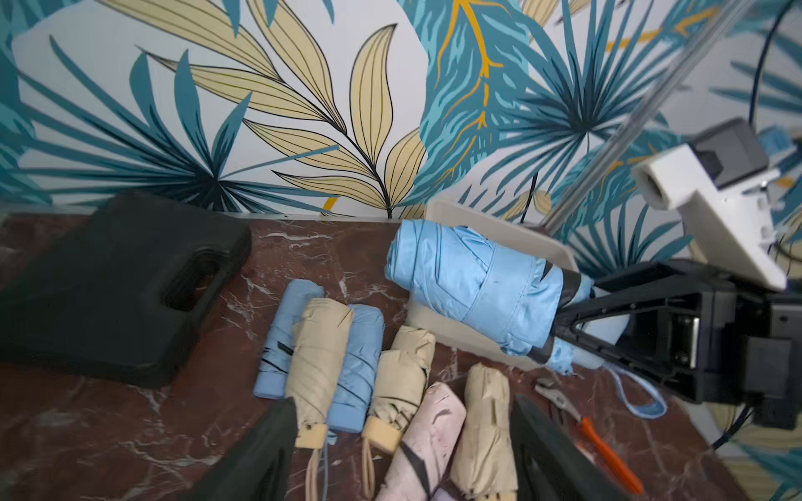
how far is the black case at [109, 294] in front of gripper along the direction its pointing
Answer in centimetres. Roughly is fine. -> About 20 centimeters.
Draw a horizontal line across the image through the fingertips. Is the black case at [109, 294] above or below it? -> In the image, the black case at [109, 294] is above the fingertips.
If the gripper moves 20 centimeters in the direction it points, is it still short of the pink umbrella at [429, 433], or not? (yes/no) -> no
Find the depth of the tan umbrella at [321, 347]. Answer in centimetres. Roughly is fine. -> 36 centimeters or so.
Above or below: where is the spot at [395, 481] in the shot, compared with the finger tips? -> The spot at [395, 481] appears below the finger tips in the shot.
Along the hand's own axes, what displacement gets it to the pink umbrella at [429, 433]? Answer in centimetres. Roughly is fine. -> It's 4 centimeters right, 26 centimeters down and 15 centimeters forward in the gripper's frame.
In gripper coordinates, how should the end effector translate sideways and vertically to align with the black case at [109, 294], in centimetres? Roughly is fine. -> The alignment correction needed for the black case at [109, 294] in the end effector's frame is 34 centimeters left and 10 centimeters down.
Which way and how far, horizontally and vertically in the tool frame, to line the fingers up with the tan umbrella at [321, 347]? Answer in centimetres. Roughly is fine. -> Aligning the claw with the tan umbrella at [321, 347] in the gripper frame takes 10 centimeters left and 18 centimeters down.
